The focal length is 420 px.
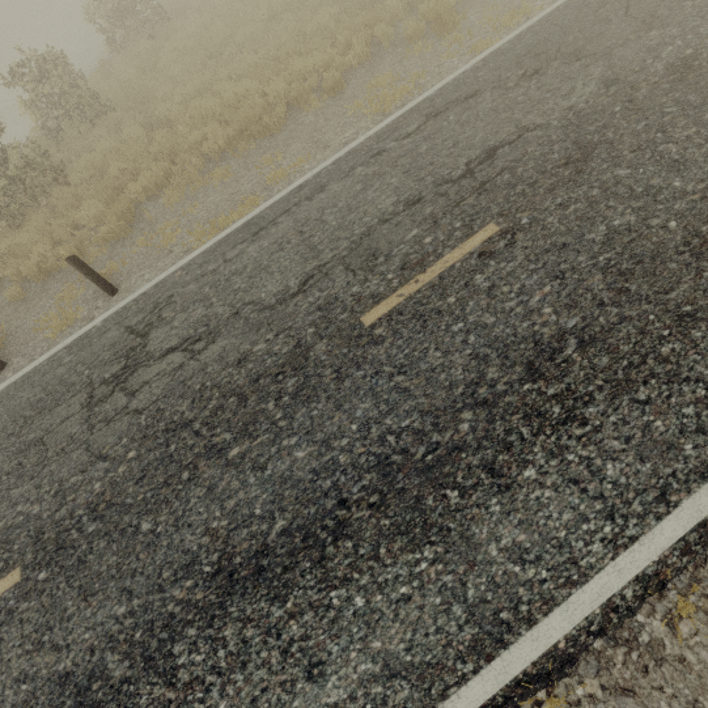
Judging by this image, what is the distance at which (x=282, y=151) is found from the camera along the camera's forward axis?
8.70 m

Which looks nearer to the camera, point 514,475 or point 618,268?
point 514,475

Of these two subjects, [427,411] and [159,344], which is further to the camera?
[159,344]

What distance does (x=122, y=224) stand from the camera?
8.72 meters

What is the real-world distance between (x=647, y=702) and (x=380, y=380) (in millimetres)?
3514

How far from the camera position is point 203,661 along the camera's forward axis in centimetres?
411

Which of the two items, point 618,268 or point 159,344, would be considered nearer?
point 618,268

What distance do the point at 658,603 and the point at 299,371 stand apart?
13.7ft

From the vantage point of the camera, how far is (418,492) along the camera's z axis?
4.25 m

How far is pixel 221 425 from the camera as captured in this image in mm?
5344

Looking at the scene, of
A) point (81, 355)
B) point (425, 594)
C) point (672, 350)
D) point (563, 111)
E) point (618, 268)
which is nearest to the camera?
point (425, 594)

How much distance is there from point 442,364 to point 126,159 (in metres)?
9.52

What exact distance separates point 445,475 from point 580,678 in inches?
72.8

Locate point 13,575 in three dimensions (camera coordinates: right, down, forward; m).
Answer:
(-4.13, 2.68, 5.20)

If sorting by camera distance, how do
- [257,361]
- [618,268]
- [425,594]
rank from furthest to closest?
[257,361] → [618,268] → [425,594]

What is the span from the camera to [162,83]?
11.8m

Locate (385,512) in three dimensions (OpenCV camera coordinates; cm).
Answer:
(32, 159, 425)

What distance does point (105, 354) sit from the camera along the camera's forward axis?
6.85 m

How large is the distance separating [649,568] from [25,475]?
750 centimetres

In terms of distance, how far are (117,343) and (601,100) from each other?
8.43m

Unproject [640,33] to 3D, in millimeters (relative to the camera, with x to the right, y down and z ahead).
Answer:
(4670, -5225, 6646)

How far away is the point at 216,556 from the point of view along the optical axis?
454 centimetres

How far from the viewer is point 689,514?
355cm
